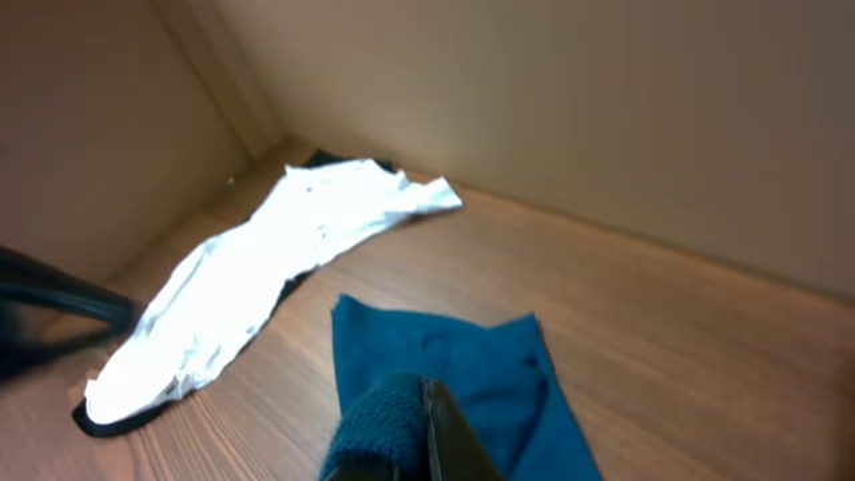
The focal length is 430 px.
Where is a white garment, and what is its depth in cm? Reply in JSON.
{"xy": [337, 202], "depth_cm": 80.5}
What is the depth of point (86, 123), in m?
0.765
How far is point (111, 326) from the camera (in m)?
0.214
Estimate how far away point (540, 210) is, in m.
0.659
